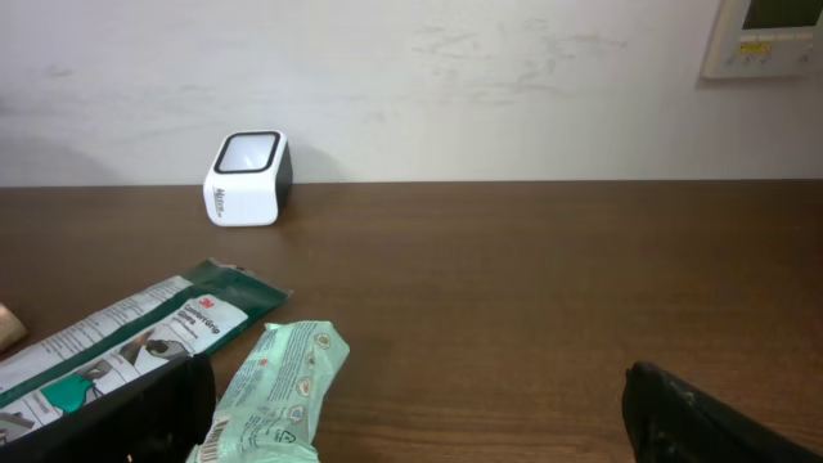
Operator: left/right distance from the fingertips to the mint wipes pack @ (266,413)
Give it in centimetres. Leave out the unit. Use signs: + is right.
Robot: -8.4
Operator: For pointing straight at the mint wipes pack @ (266,413), is the needed shift up or down in the camera frame?
Robot: down
Operator: How far forward, along the gripper's axis, is the mint wipes pack @ (266,413) from the tips of the jaws (centimetres)? Leave out the unit.
Robot: 10.5
